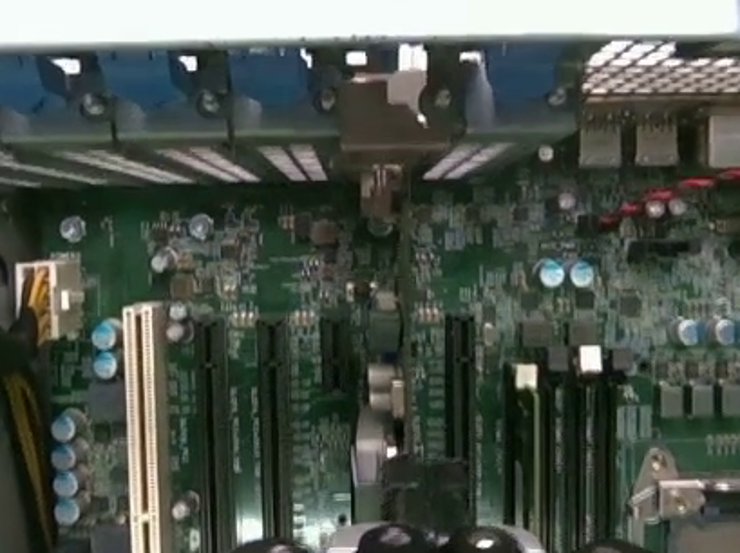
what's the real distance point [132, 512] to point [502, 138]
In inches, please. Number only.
6.6

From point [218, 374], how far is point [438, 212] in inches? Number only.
3.5

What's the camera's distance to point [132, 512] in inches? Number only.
8.9

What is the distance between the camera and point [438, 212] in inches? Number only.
9.3

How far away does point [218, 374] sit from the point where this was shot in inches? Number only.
9.2

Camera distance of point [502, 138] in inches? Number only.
5.2

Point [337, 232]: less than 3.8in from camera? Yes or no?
no

